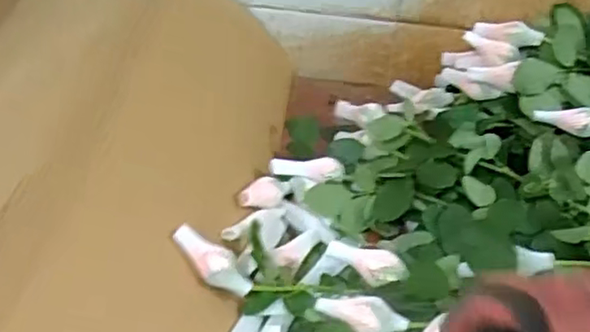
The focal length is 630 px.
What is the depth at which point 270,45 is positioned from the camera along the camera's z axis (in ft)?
2.744

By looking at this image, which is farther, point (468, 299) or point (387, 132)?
point (387, 132)

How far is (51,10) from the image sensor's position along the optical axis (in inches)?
30.92

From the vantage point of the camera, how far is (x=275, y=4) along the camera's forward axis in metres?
0.865

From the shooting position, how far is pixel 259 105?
77.5 centimetres

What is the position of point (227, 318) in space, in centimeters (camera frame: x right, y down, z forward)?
(-6.3, 14.1, 58.3)

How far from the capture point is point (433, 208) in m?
0.659

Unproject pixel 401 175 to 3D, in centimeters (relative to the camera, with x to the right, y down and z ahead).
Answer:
(11.5, 1.0, 68.5)

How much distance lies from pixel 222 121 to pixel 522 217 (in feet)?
1.113

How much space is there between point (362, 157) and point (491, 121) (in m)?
0.157

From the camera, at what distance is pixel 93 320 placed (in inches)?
20.62

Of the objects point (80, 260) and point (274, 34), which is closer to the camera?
point (80, 260)

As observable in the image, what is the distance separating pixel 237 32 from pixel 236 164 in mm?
198

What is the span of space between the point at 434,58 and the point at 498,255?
396 mm

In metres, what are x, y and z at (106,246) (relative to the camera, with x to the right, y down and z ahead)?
(-0.170, 0.072, 0.567)

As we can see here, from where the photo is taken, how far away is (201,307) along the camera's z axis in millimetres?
579

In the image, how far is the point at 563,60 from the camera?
748 millimetres

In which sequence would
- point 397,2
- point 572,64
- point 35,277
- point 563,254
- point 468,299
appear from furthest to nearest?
point 397,2, point 572,64, point 563,254, point 35,277, point 468,299

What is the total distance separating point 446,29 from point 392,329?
446 mm

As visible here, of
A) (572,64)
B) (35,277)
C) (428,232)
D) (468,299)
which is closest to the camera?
(468,299)

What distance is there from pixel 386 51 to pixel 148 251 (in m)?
0.457

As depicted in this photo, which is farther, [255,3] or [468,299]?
[255,3]

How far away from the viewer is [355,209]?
0.699 m
